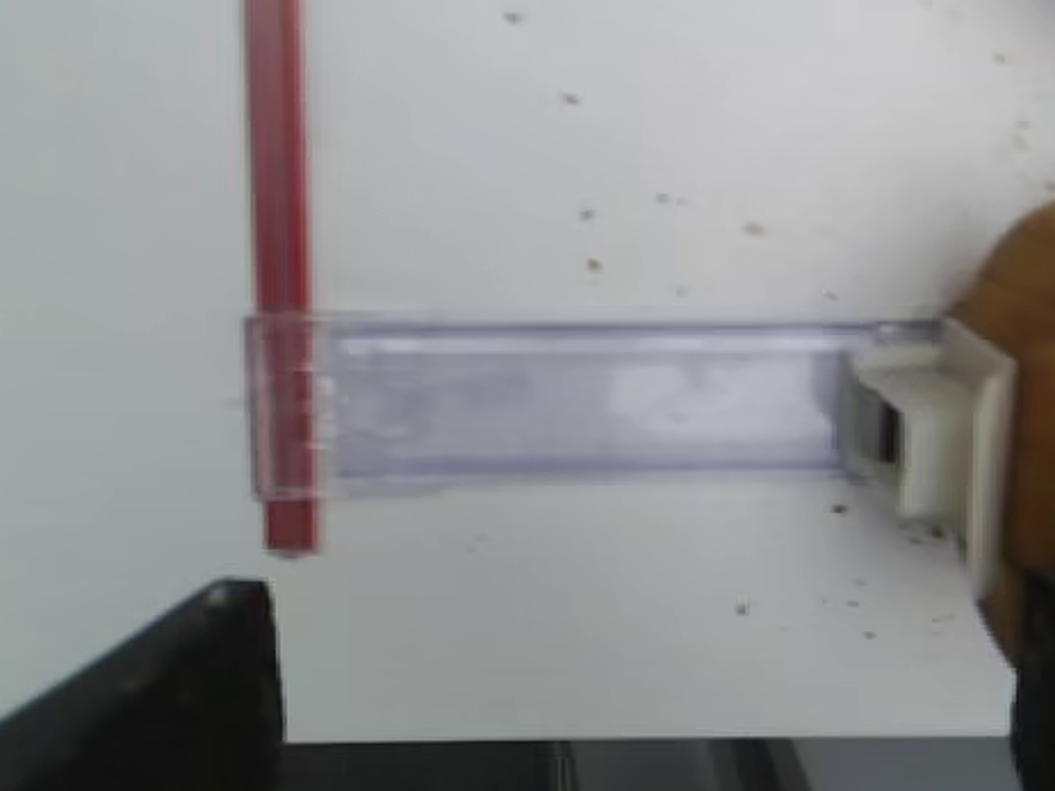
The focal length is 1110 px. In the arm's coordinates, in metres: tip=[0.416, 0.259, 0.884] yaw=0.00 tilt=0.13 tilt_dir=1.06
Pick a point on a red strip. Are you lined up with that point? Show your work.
Red strip: at (292, 345)
Where the gripper would land: (605, 386)
Error right in the image ≈ -0.064 m
Error up in the image ≈ 0.010 m
Image right, in the arm's axes = (cos(yaw), sin(yaw)) = (cos(0.00), sin(0.00)) = (1.000, 0.000)
Image up, in the arm's axes = (-sin(yaw), cos(yaw)) = (0.000, 1.000)
Move = error right × image right + error up × image up = -0.064 × (1.000, 0.000) + 0.010 × (0.000, 1.000) = (-0.064, 0.010) m
Target = tip + move = (0.416, 0.259) + (-0.064, 0.010) = (0.352, 0.269) m
Distance to move = √((-0.064)² + 0.010²) = 0.065 m
Lined up (within 0.02 m)? 0.065 ≥ 0.02, so no
